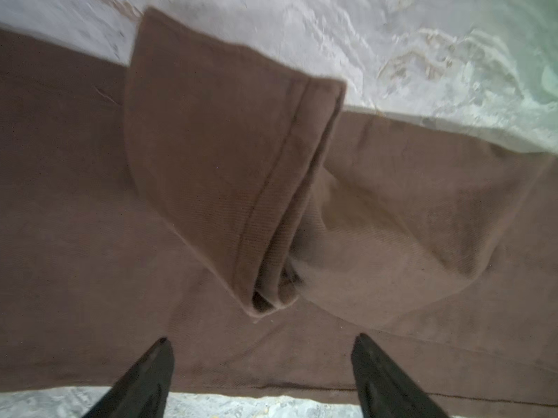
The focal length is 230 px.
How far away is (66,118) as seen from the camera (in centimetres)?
16.2

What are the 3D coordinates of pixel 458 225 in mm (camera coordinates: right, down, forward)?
(158, 14, 221)

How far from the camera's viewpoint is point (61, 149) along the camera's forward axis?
161 mm

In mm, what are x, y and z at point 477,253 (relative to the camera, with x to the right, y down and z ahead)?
(167, 35, 211)

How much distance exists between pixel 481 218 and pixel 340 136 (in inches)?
5.59

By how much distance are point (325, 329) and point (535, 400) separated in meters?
0.250

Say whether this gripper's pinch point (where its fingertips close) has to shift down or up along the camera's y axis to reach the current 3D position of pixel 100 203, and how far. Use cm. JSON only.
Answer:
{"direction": "up", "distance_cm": 5.7}

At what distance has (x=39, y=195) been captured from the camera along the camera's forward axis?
159 mm

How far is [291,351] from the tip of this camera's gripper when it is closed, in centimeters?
13.0

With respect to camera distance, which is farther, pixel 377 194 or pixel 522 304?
pixel 522 304

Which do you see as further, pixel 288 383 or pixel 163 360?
pixel 288 383

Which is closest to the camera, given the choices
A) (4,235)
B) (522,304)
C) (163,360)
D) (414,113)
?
(163,360)

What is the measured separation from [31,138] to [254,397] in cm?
25.8

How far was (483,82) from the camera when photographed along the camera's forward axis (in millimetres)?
240

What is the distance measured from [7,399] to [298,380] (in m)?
0.227

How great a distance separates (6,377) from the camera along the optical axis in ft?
0.515

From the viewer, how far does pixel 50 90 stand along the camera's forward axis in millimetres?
159

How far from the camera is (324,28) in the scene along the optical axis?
0.203m

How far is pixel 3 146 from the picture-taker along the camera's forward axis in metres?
0.153

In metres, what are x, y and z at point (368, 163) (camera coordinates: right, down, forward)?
(0.079, -0.037, 0.216)

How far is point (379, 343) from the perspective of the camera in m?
0.223

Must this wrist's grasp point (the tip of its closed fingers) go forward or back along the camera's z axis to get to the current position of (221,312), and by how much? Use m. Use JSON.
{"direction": "forward", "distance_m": 0.099}

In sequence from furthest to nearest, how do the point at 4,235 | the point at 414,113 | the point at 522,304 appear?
the point at 522,304, the point at 414,113, the point at 4,235

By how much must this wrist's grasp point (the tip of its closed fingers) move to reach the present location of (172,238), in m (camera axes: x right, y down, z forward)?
(-0.077, -0.032, 0.088)

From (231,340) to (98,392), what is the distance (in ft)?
0.361

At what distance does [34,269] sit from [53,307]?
0.098 ft

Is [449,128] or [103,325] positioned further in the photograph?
[449,128]
